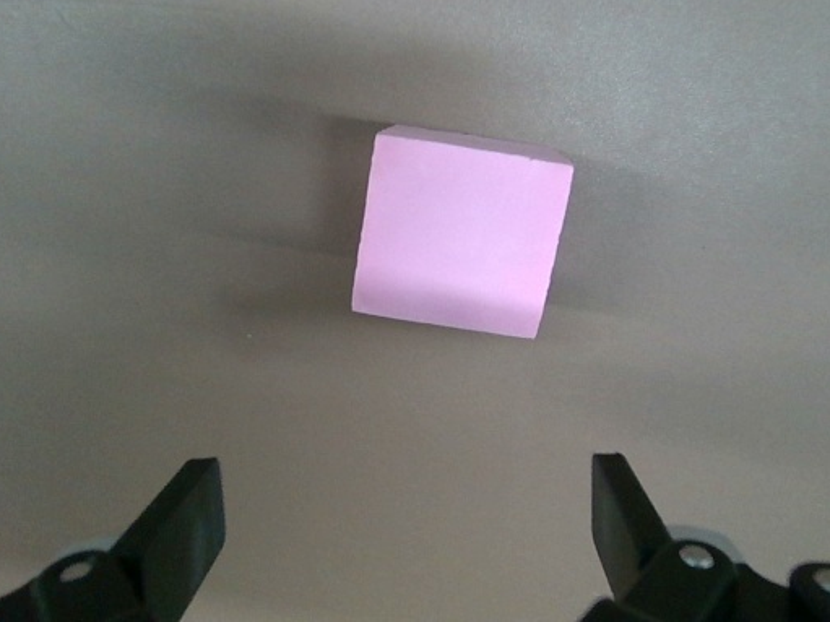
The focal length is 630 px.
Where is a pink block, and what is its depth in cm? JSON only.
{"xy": [463, 216], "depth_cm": 20.0}
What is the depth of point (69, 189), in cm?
26.0
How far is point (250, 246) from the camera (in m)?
0.264
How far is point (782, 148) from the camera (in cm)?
25.0
